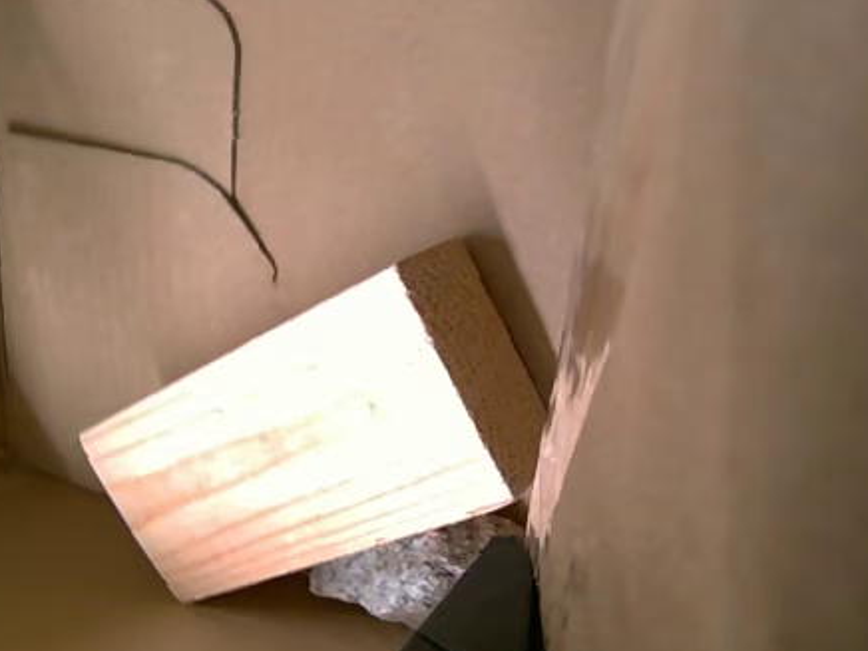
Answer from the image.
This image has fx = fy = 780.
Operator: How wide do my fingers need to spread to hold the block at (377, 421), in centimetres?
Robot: ~5.8 centimetres.
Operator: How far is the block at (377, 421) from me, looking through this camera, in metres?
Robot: ~0.174 metres.
